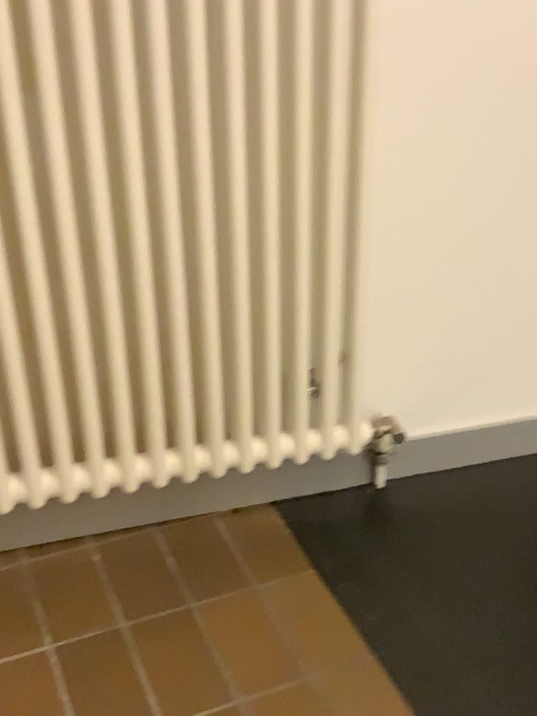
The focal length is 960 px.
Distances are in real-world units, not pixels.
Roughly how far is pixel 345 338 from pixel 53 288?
0.45 m

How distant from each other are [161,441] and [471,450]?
0.60m

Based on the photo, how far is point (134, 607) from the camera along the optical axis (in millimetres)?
1437

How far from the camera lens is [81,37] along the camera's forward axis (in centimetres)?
120

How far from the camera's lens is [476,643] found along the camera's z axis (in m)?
1.35

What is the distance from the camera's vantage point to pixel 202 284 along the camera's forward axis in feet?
4.67

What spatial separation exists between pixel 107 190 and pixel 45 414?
1.16ft

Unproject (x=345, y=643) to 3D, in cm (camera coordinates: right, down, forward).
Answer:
(11, 41, 136)

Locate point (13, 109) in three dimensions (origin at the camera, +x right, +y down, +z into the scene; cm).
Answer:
(-31, -31, 123)

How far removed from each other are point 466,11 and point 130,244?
23.2 inches

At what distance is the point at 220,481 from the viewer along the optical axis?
5.27 feet

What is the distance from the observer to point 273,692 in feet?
4.19

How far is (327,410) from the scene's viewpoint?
1.53 m

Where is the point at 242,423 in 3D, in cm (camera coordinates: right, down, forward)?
(-4, 10, 152)

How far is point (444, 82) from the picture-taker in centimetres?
144

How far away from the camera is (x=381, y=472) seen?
1.69 m
